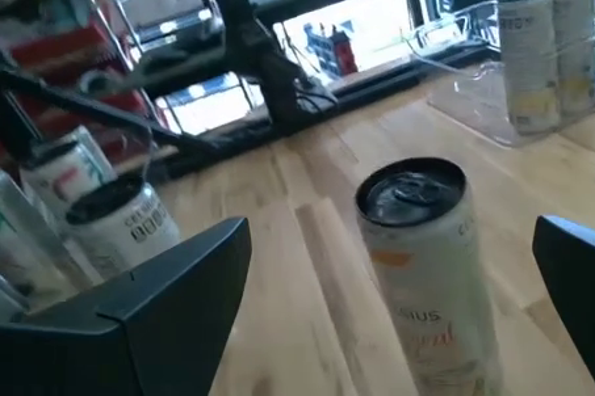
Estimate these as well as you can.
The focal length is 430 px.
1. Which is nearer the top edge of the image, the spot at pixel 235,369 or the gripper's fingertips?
the gripper's fingertips
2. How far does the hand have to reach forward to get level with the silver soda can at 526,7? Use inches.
approx. 14.3in
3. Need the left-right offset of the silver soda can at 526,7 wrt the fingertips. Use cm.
right 15.9cm
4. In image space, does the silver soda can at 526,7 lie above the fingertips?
yes
